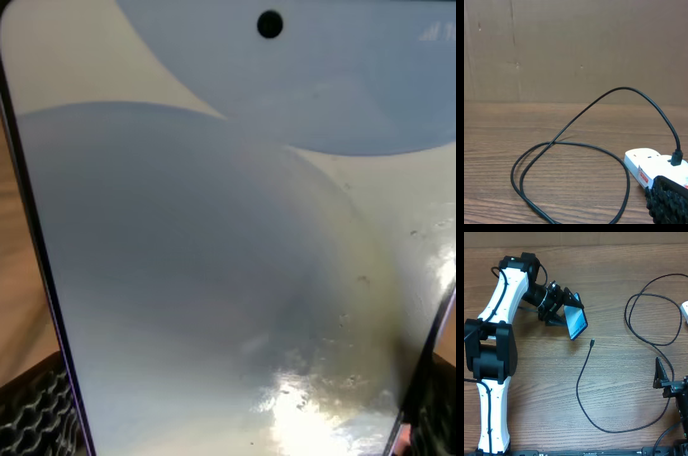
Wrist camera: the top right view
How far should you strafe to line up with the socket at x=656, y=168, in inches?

right by 5.7 in

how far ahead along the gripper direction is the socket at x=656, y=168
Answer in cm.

15.7 cm

